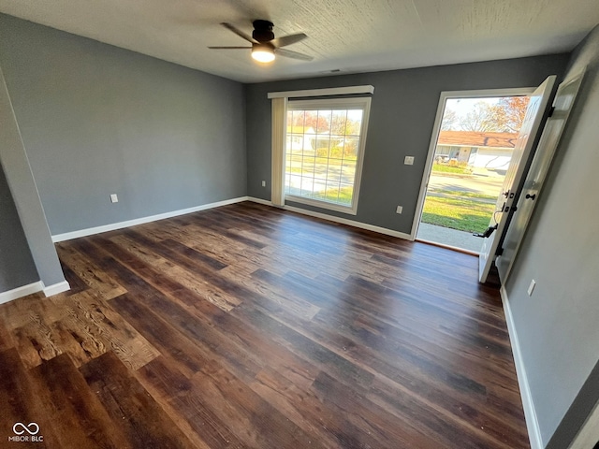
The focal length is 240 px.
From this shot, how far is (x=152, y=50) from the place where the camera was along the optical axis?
3.01m

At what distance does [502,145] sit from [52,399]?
27.1 feet

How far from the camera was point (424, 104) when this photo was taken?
3082 millimetres

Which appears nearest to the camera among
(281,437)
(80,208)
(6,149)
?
(281,437)

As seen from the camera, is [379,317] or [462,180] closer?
[379,317]

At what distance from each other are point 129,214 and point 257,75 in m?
2.99

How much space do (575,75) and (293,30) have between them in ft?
7.55

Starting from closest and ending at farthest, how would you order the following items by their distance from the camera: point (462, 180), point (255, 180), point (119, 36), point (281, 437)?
point (281, 437)
point (119, 36)
point (255, 180)
point (462, 180)

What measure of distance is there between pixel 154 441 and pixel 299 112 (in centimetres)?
448

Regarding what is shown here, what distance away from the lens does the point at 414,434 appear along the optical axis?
118cm

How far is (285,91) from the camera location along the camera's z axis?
13.7 ft

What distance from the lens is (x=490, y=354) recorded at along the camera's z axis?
1.67 metres

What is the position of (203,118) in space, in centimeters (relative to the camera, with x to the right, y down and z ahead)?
(-166, -183, 407)

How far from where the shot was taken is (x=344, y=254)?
9.87ft

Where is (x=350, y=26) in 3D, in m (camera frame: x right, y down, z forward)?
(0.44, -1.70, 2.02)

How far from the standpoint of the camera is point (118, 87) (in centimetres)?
305

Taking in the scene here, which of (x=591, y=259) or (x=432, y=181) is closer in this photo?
(x=591, y=259)

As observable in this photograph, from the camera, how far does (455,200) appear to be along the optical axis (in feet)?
18.9

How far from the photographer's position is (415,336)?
1792mm

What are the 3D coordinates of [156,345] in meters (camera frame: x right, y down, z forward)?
(-0.96, 0.82, 1.59)

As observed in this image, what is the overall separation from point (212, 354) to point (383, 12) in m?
2.74

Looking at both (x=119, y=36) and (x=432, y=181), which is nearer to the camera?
(x=119, y=36)

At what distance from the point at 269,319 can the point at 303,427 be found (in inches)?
30.9
